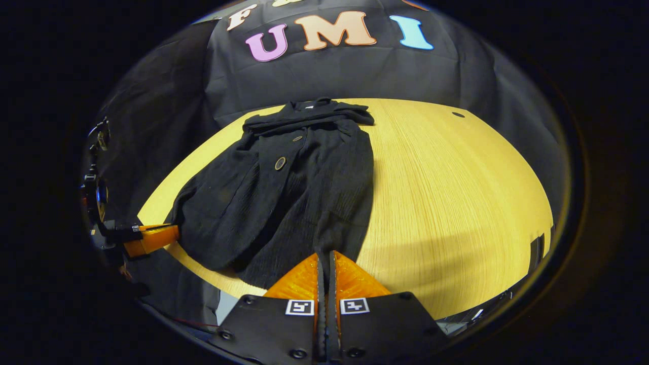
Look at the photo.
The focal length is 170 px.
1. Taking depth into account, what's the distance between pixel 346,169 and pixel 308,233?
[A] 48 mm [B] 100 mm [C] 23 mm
B
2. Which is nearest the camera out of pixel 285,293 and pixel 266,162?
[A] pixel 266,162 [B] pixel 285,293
B
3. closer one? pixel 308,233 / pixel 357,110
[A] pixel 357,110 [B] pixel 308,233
B
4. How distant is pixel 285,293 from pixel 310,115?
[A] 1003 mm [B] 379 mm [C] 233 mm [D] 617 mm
B
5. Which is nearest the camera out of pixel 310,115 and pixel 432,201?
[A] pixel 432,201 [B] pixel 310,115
A
